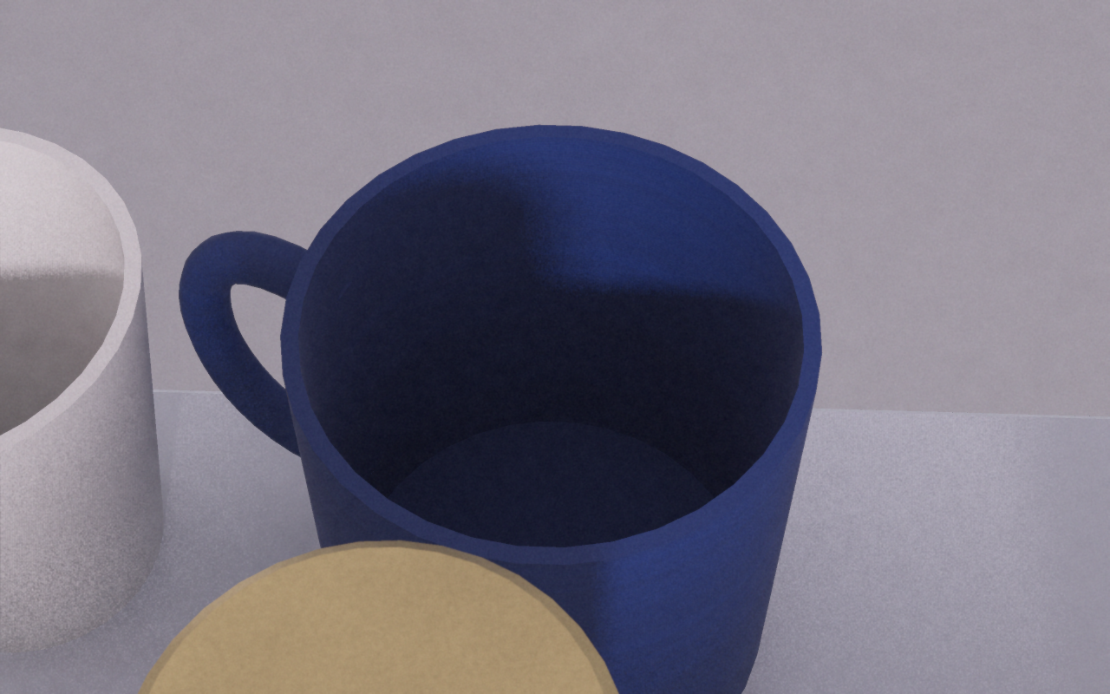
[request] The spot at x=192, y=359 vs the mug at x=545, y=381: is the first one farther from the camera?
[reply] yes
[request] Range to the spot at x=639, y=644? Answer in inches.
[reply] around 11.6 inches
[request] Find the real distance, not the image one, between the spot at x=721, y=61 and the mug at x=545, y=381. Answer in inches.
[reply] around 42.1 inches
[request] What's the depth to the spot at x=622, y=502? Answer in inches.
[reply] around 15.0 inches
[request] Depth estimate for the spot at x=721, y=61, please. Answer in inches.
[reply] around 55.6 inches
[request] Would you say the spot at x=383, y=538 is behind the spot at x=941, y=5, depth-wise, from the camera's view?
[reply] no
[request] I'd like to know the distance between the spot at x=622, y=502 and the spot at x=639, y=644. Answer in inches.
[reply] around 3.5 inches
